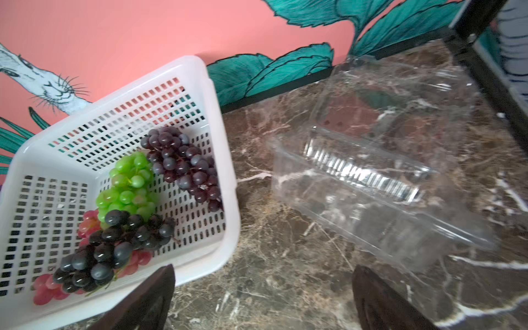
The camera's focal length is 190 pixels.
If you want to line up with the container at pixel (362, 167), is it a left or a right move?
right

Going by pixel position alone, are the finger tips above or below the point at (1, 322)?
above

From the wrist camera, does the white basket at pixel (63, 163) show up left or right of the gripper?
left

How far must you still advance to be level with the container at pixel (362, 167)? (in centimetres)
16.9 centimetres

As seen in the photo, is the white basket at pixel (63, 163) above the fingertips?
yes

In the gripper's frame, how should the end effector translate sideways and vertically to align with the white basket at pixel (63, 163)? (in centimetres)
35.7 centimetres to the left / 5.0 centimetres down

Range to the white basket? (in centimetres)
33.1 centimetres

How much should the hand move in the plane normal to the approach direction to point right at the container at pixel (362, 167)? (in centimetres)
13.8 centimetres to the right / 2.4 centimetres down

